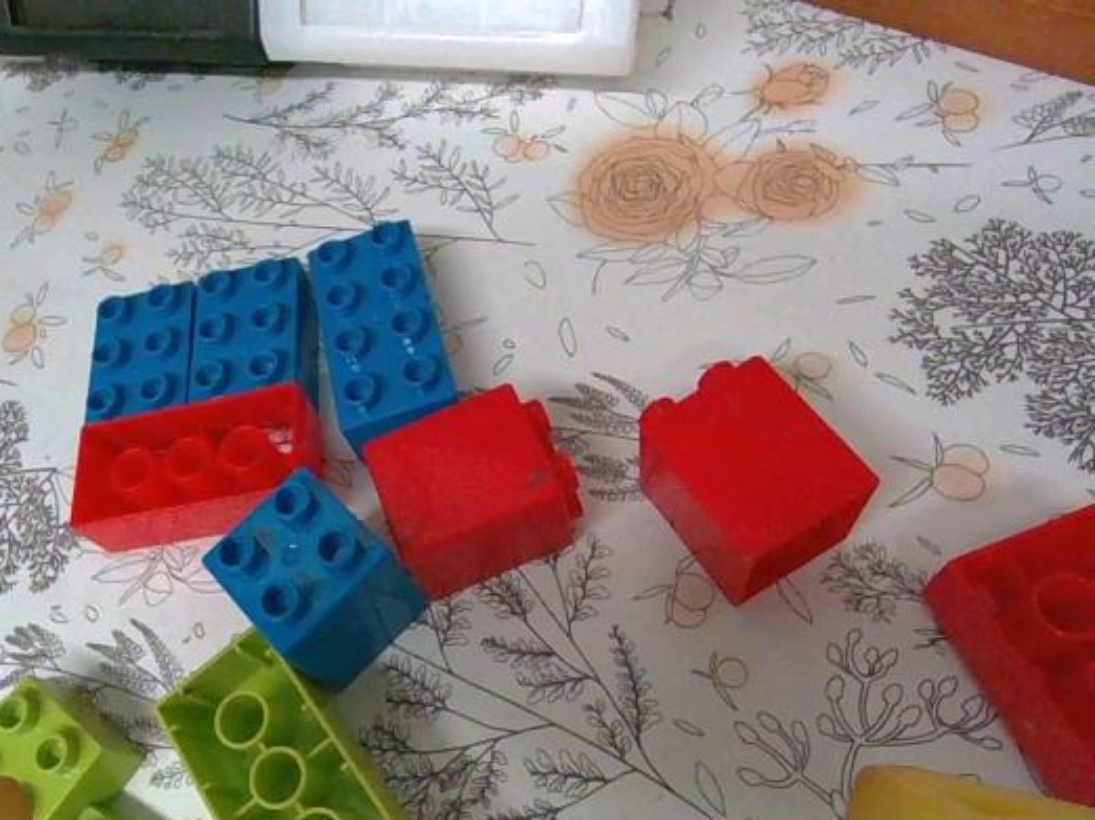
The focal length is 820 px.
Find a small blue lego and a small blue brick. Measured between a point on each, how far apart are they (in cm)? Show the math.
Small blue lego: pixel (252, 336), depth ≈ 23.1 cm
Small blue brick: pixel (319, 586), depth ≈ 17.3 cm
Offset across the image ≈ 7.0 cm
Depth offset = 23.1 - 17.3 = 5.8 cm
Straight-line distance = sqrt(offset across the image^2 + depth offset^2) = sqrt(7.0^2 + 5.8^2) = 9.1 cm
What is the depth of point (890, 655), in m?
0.178
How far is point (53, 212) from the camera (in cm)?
30.3
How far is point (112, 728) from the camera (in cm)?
20.9
